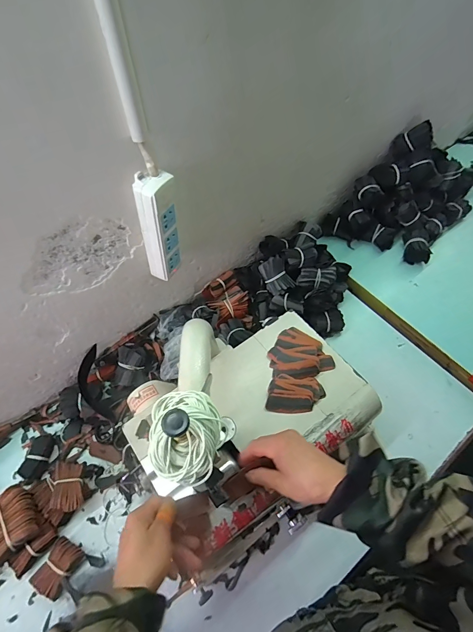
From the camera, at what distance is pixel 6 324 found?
47.0 centimetres

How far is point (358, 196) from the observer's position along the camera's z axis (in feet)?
2.564

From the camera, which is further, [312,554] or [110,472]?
[110,472]

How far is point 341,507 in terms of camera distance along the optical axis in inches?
13.48

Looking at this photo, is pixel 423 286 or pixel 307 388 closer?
pixel 307 388

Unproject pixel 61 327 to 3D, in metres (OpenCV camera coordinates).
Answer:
(-0.283, 0.019, 0.541)

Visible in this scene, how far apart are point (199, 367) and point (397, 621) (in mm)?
320

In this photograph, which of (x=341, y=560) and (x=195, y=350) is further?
(x=341, y=560)

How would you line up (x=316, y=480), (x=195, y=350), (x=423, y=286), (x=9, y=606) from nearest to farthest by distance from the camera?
(x=316, y=480) → (x=195, y=350) → (x=9, y=606) → (x=423, y=286)

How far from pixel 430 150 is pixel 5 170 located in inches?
33.44

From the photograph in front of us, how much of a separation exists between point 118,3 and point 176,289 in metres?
0.431

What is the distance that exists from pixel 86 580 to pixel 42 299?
427mm

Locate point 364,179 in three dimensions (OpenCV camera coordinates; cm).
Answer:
(29.6, -31.5, 77.0)

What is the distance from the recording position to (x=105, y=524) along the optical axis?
0.544m

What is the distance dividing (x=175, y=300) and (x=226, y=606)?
20.16 inches

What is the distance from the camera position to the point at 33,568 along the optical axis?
0.508 metres

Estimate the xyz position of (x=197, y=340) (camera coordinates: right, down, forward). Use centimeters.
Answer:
(-5.1, 3.2, 43.8)

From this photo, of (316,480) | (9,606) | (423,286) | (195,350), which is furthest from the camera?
(423,286)

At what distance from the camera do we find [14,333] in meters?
0.489

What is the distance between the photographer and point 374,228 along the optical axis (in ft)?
2.628

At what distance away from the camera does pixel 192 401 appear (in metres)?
0.319

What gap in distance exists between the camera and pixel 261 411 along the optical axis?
1.633 feet

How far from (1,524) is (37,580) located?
0.317 ft
